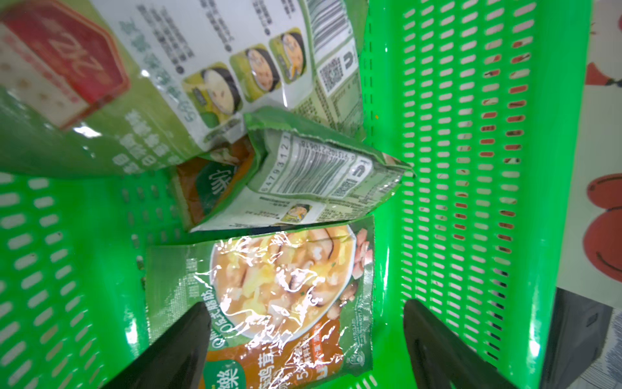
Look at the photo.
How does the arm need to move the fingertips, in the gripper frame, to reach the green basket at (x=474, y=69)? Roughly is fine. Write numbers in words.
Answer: Four inches right, then four inches up, then three inches forward
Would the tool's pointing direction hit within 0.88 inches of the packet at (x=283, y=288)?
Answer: No
